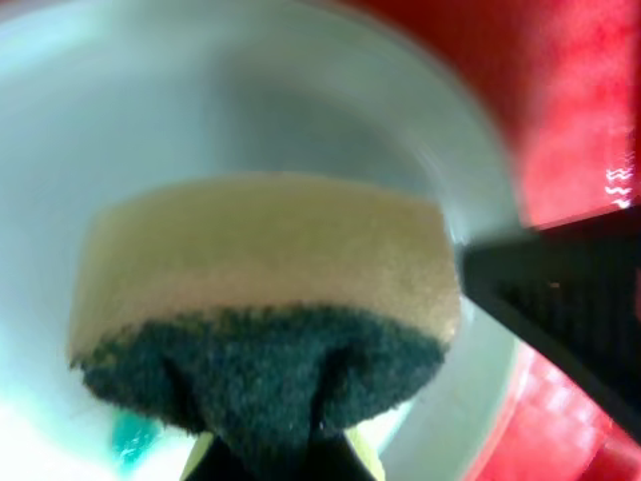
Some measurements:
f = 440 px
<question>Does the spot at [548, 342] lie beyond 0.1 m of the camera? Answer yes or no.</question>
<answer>Yes.</answer>
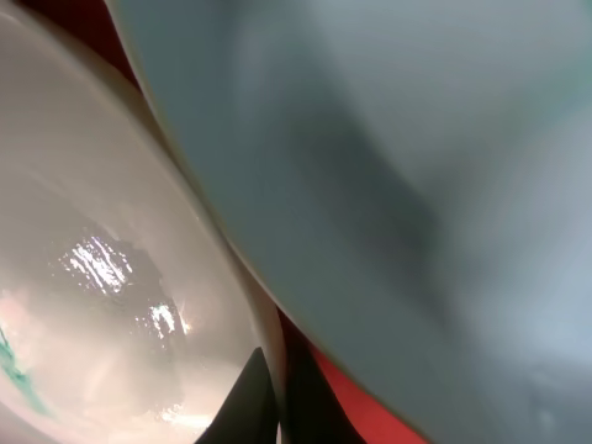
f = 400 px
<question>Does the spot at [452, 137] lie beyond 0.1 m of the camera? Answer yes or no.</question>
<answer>No.</answer>
